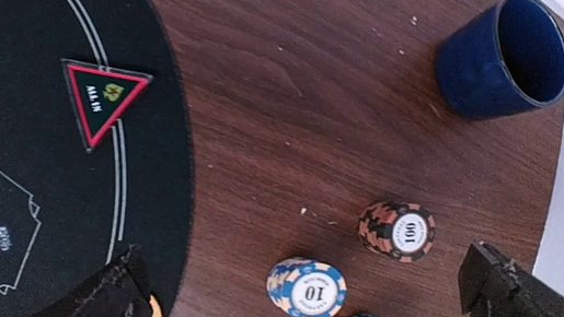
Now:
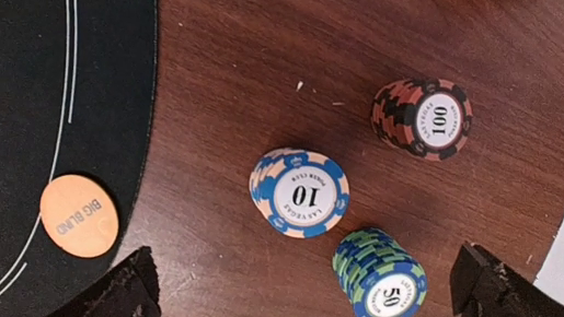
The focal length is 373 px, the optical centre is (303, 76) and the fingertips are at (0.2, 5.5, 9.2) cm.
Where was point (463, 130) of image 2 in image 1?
[429, 238]
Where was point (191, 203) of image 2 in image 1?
[220, 301]
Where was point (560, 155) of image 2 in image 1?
[516, 243]
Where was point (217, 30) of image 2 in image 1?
[239, 170]
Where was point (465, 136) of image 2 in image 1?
[431, 241]
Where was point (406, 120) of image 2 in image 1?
[385, 235]
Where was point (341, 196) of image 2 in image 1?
[340, 291]
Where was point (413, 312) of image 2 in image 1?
out of view
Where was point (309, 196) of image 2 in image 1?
[317, 293]
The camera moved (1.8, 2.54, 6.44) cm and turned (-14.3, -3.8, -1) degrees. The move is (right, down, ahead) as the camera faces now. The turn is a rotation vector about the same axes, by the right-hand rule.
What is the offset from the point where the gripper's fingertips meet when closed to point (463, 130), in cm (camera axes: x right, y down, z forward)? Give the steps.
Match in image 1: (429, 238)
Lens distortion: too large to triangulate
Depth ≈ 17.4 cm
Right of the camera ≈ 8.1 cm
Down from the camera ≈ 2.7 cm
From the fingertips = (right, down, depth) − fingertips = (8.1, 2.7, 17.4) − (0.2, 5.5, 9.2) = (7.9, -2.8, 8.2) cm
Would closing now pinch that exact spot? no
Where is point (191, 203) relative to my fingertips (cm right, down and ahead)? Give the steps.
Match in image 1: (220, 301)
Lens distortion: too large to triangulate
Depth ≈ 18.7 cm
Right of the camera ≈ -6.1 cm
Down from the camera ≈ 6.9 cm
From the fingertips = (right, down, depth) − fingertips = (-6.1, 6.9, 18.7) − (0.2, 5.5, 9.2) = (-6.3, 1.4, 9.5) cm
Would closing now pinch that exact spot? no
